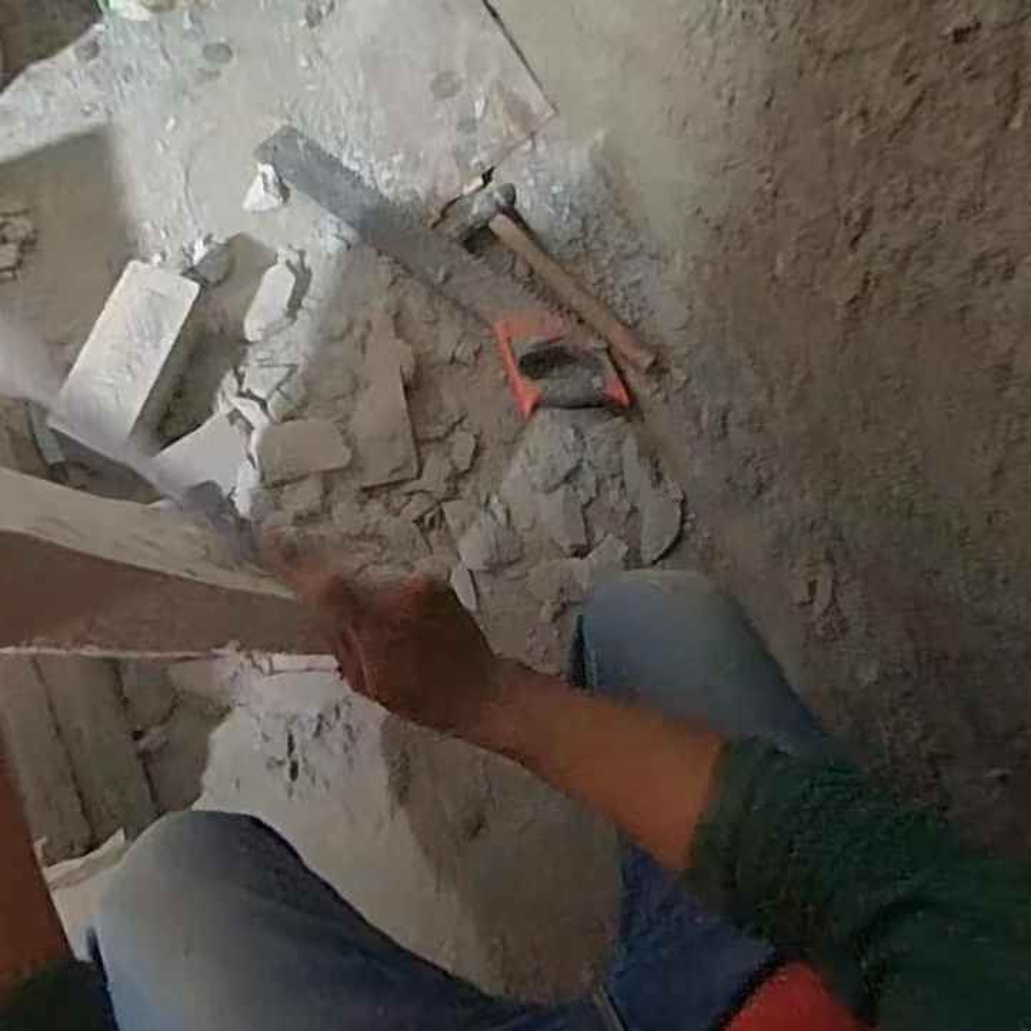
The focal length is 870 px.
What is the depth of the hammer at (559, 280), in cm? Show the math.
Edge pixels: (443, 211), (658, 363)
Physical span parallel to the image plane: about 30.9 cm
Span in the image = sqrt((658 - 443)^2 + (363 - 211)^2) = 263 px
Depth = focal length * physical span / span in the image = 870 * 30.9 / 263 = 102.2 cm
